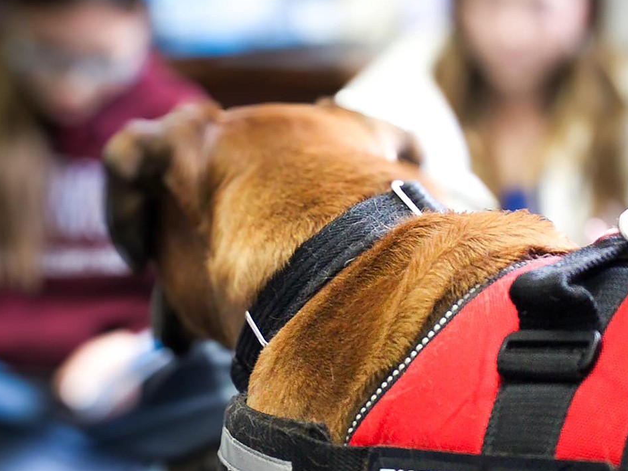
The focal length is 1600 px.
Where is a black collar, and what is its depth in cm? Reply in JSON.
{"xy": [323, 267], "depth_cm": 90.4}
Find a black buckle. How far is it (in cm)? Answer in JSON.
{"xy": [549, 354], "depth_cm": 78.8}
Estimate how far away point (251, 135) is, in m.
0.993
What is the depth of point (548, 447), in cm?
77.3
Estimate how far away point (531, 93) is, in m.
1.309
